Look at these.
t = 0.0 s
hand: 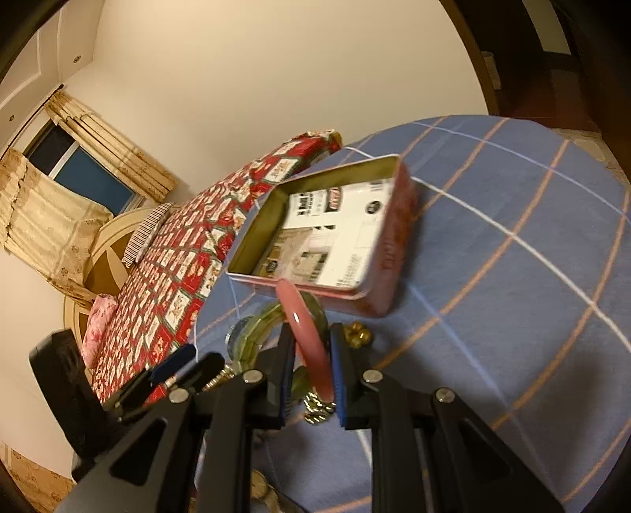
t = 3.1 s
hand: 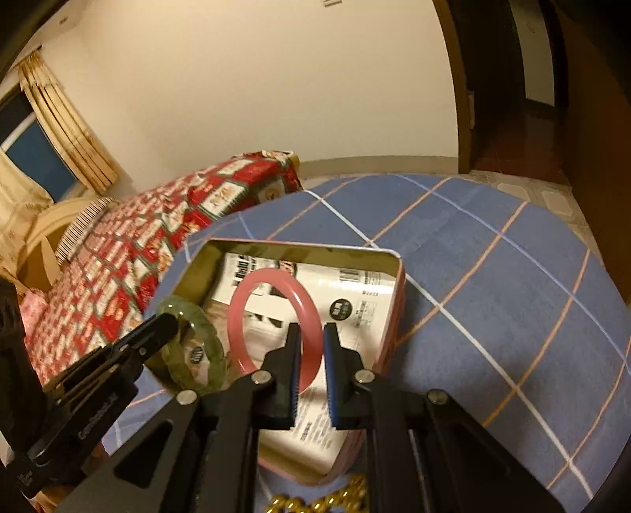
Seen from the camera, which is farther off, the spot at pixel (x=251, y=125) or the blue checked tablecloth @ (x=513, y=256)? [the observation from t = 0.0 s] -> the spot at pixel (x=251, y=125)
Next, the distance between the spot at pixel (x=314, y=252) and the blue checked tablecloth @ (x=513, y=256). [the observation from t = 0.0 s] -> 20.6 cm
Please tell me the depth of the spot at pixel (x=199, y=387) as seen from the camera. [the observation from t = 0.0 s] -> 14.0 cm
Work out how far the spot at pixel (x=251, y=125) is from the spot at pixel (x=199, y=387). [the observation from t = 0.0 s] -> 193.5 cm
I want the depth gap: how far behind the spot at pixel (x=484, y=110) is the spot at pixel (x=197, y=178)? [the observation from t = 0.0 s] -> 138.5 cm
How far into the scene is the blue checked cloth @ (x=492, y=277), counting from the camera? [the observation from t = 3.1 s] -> 14.9 cm
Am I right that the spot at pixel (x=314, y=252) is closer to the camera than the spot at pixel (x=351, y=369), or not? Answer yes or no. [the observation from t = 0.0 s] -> no
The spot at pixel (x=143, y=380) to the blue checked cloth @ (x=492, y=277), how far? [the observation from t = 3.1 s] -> 36.5 cm
